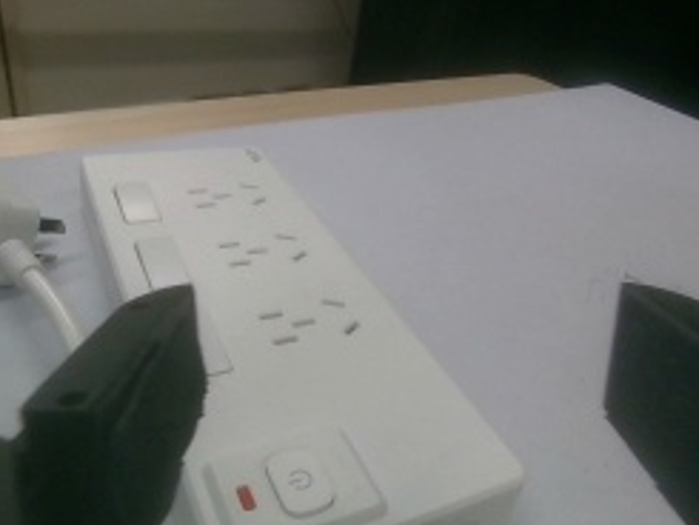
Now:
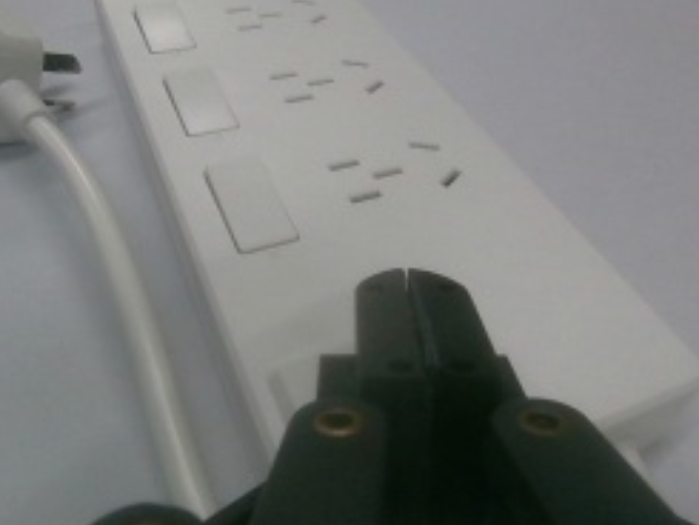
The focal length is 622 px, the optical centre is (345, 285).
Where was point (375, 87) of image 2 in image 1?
[299, 256]
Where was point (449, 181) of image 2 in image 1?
[350, 330]
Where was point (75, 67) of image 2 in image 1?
[61, 228]
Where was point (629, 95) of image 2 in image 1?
[504, 266]
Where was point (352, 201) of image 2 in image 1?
[274, 343]
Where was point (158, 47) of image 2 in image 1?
[132, 218]
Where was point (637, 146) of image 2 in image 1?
[507, 307]
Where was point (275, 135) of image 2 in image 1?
[219, 291]
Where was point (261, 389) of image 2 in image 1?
[195, 480]
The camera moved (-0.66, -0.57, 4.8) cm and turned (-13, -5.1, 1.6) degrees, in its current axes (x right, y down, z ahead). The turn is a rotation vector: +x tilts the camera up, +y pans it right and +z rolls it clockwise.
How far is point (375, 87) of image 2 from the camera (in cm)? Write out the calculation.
Match in image 1: (299, 256)
Lens distortion: small
Without the rotation = (299, 256) rotated by (13, 5.1, -1.6) degrees = (351, 111)
Disparity in x = 351 − 375 = -24 px
Pixels from centre = 351 − 345 = 6 px
Depth = (focal length × move right − pixels from centre × move ahead) / disparity = (622 × (-0.66) − 6 × 4.8) / (-24) = (-410.52 − 28.8) / (-24) = -439.32 / (-24) = 18.3 cm
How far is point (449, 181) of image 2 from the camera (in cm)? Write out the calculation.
Match in image 1: (350, 330)
Lens distortion: small
Without the rotation = (350, 330) rotated by (13, 5.1, -1.6) degrees = (405, 187)
Disparity in x = 405 − 449 = -44 px
Pixels from centre = 405 − 345 = 60 px
Depth = (focal length × move right − pixels from centre × move ahead) / disparity = (622 × (-0.66) − 60 × 4.8) / (-44) = (-410.52 − 288) / (-44) = -698.52 / (-44) = 15.9 cm
